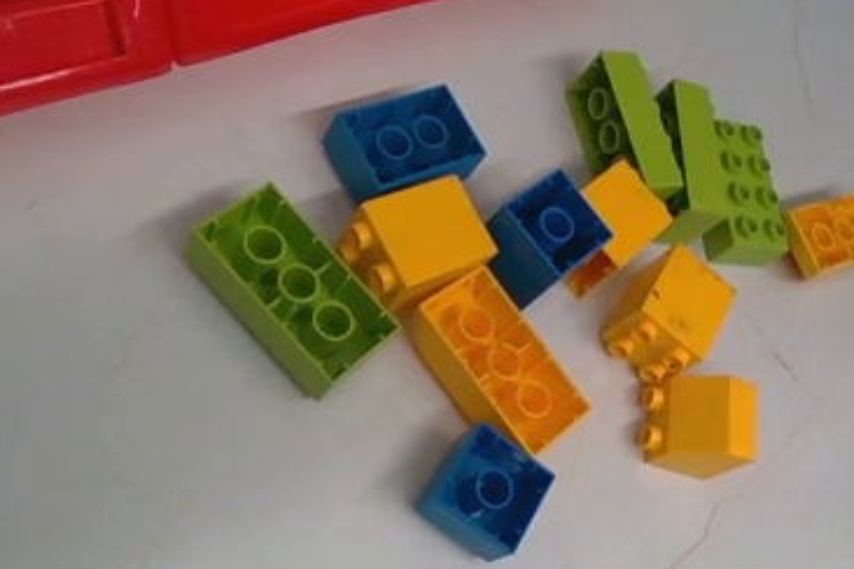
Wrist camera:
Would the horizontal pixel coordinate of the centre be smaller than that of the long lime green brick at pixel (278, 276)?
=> No
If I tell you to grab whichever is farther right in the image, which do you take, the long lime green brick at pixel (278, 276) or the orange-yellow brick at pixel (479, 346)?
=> The orange-yellow brick
